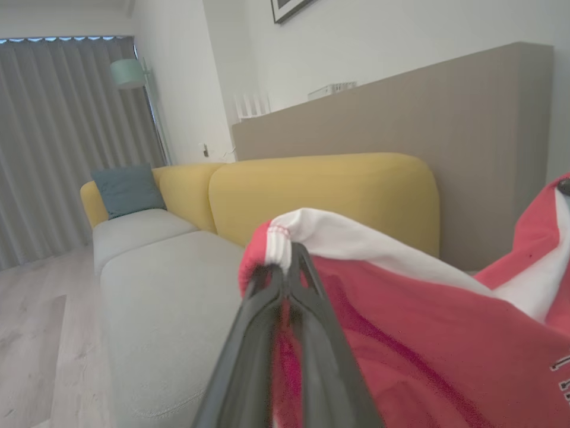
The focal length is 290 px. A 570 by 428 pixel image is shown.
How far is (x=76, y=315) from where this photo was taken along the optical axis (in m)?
1.597

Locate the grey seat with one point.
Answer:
[164,310]

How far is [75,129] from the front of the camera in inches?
118.37

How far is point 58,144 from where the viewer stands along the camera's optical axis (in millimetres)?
2923

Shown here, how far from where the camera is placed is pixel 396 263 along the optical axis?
0.120 meters

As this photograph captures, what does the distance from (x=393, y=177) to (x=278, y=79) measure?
133.2 cm

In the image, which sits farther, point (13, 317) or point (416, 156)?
point (13, 317)

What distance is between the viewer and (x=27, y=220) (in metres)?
2.807

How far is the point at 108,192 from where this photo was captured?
7.847 ft

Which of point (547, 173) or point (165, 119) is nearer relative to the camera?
point (547, 173)

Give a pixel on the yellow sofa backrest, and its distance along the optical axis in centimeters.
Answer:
(319, 190), 82.9 centimeters

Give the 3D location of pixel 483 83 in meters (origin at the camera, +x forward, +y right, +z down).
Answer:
(0.694, 0.475, -0.312)

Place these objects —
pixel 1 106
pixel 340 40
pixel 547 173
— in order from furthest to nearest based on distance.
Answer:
pixel 1 106 → pixel 340 40 → pixel 547 173

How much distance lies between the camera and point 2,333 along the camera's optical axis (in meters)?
1.515

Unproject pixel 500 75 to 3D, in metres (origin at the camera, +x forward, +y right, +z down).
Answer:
(0.662, 0.493, -0.317)

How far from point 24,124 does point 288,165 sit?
3.165m

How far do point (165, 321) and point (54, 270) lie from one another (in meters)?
2.419

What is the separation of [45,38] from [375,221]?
12.448 feet

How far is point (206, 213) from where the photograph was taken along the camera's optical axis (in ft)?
5.544

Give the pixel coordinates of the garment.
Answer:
[437, 333]
